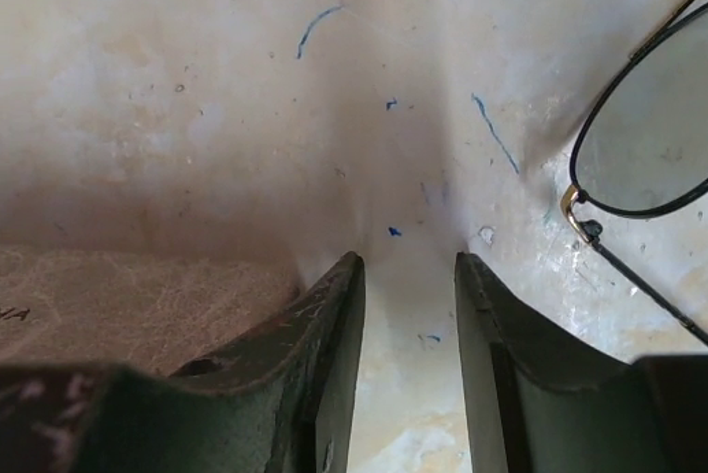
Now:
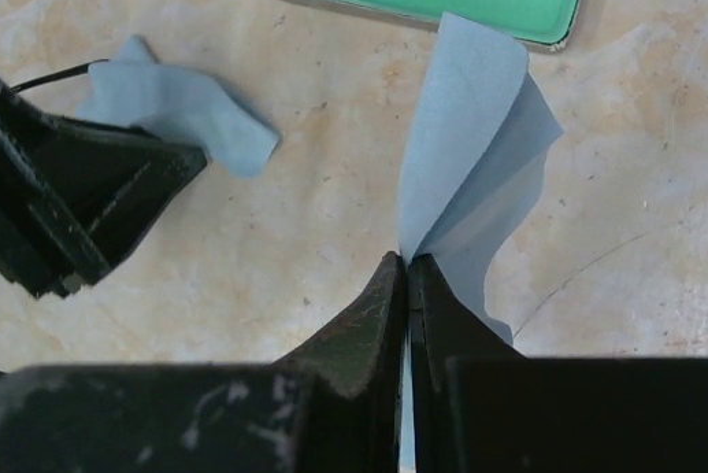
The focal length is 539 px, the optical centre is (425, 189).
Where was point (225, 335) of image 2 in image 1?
out of view
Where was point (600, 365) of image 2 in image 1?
on the gripper
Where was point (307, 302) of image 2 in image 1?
out of view
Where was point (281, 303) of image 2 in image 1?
out of view
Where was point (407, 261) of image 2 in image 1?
on the gripper
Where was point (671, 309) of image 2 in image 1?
out of view
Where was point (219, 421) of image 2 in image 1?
on the gripper
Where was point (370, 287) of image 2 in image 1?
on the gripper
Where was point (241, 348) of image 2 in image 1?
out of view
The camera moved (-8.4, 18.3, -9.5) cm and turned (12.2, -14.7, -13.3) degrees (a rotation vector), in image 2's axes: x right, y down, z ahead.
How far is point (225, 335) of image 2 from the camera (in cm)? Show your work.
Match in image 1: out of view, so can't triangulate
Depth by eye ≈ 29.1 cm
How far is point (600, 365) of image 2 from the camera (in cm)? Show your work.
Match in image 1: it moves with the camera, so can't triangulate
Depth by eye ≈ 3.4 cm
